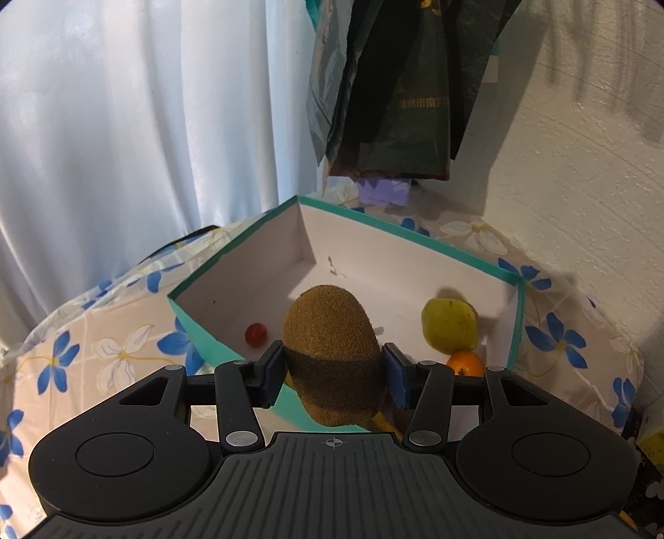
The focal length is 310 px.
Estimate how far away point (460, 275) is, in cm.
31.4
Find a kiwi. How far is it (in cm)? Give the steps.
Pixel: (333, 350)
Edge pixels: (288, 367), (378, 344)
Apparent span = sqrt((378 - 288)^2 + (367 - 344)^2) = 93 px
Physical span ≈ 4.2 cm
Depth = focal length * physical span / apparent span = 310 * 4.2 / 93 = 14.0 cm
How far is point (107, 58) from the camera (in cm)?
25.3
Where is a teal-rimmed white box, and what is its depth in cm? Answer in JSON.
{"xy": [305, 244], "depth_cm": 42.6}
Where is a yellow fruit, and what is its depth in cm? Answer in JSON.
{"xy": [448, 321], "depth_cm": 30.5}
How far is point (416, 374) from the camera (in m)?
0.10
